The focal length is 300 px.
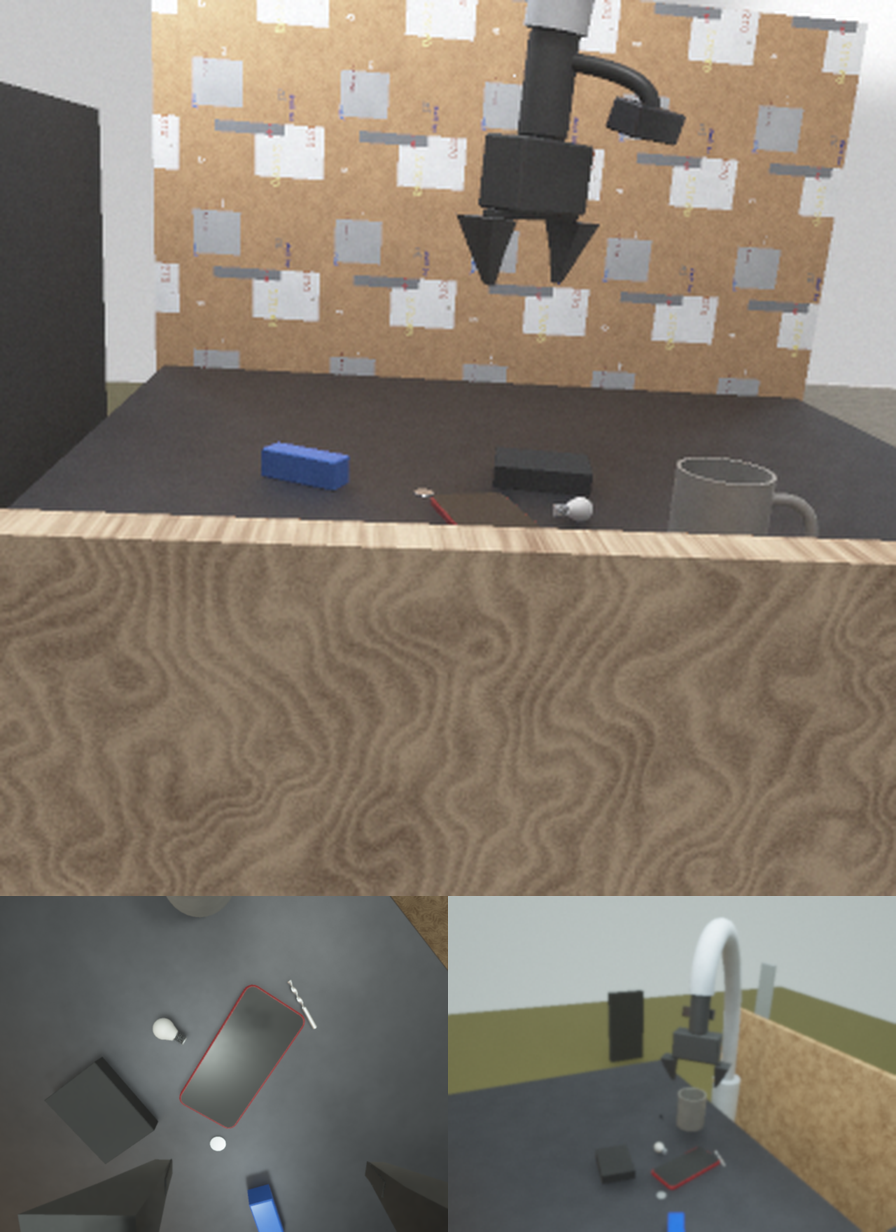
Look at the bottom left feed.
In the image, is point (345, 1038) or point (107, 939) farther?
point (345, 1038)

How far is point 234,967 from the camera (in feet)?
1.04

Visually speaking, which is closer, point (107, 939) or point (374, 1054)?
point (107, 939)

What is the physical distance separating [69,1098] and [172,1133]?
0.12m

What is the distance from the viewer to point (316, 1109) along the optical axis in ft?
1.19

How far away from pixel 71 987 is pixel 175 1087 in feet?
0.51

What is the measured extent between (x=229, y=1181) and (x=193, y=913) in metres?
0.31

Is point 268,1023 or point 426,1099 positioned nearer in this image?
point 268,1023

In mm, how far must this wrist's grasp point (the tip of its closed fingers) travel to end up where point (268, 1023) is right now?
214

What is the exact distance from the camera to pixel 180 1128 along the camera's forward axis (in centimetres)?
36.8

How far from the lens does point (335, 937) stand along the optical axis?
0.31 metres

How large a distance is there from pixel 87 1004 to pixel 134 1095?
11.3 centimetres

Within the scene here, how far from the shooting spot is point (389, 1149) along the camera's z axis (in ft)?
1.24

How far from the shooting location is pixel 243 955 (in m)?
0.32

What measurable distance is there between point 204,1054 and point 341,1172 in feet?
0.76

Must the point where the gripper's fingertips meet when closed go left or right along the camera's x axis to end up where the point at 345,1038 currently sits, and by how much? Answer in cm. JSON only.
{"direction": "right", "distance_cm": 11.5}

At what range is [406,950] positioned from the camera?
0.32m

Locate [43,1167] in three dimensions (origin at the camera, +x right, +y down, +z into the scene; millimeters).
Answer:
(-228, 131, 381)

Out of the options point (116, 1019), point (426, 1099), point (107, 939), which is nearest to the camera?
point (107, 939)

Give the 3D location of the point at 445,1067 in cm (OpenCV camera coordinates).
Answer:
(25.6, 0.4, 35.0)

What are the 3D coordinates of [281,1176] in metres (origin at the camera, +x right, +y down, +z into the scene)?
(0.073, 0.144, 0.387)

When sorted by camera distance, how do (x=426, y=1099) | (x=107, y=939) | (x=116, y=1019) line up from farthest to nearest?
(x=426, y=1099), (x=116, y=1019), (x=107, y=939)

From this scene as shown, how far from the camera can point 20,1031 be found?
0.34m

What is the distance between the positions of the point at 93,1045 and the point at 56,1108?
80 mm

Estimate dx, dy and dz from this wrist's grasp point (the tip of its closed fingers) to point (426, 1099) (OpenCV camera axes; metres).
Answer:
(0.220, -0.003, 0.227)

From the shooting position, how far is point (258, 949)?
0.31m
